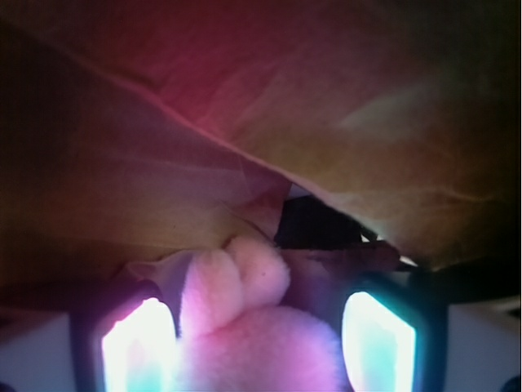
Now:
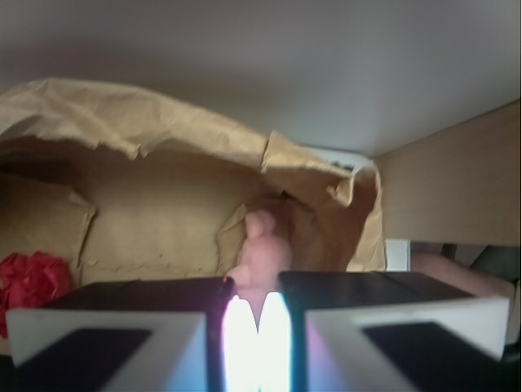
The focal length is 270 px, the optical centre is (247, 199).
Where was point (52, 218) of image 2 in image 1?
out of view
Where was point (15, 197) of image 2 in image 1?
out of view
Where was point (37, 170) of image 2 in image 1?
out of view
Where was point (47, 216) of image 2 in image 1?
out of view
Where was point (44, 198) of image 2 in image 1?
out of view
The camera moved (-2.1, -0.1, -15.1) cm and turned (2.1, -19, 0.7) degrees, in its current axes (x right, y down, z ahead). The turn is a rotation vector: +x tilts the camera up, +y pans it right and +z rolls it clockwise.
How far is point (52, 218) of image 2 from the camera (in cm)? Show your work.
Match in image 1: out of view, so can't triangulate
Estimated depth ≈ 18.1 cm
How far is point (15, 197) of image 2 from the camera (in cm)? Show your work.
Match in image 1: out of view, so can't triangulate
Estimated depth ≈ 17.6 cm
